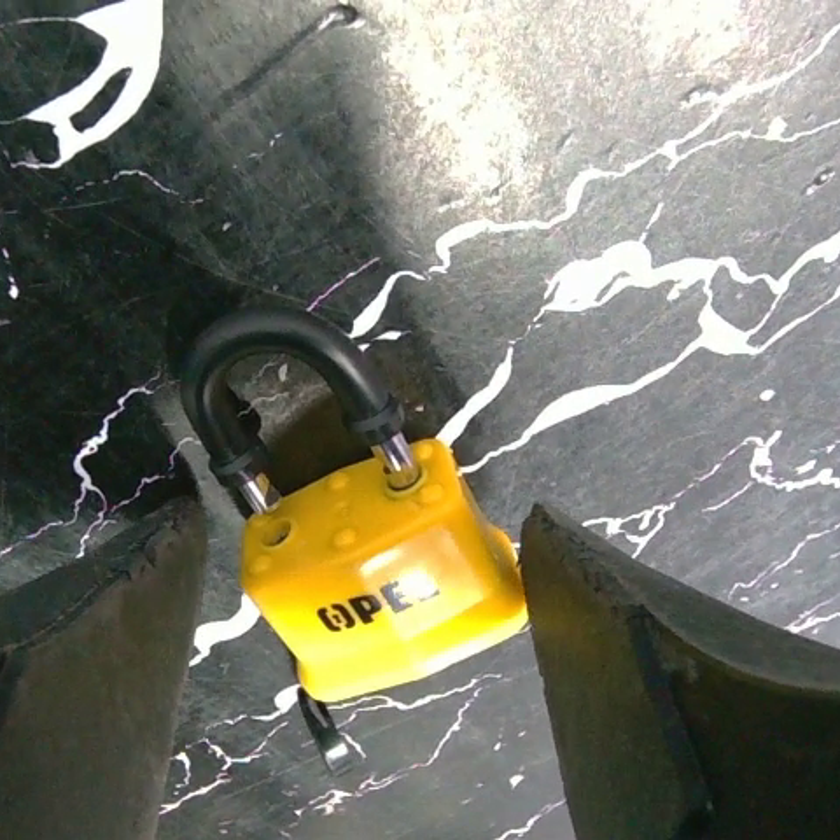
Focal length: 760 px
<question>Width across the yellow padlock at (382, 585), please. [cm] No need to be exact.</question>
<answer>4</answer>
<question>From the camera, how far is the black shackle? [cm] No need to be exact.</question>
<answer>12</answer>
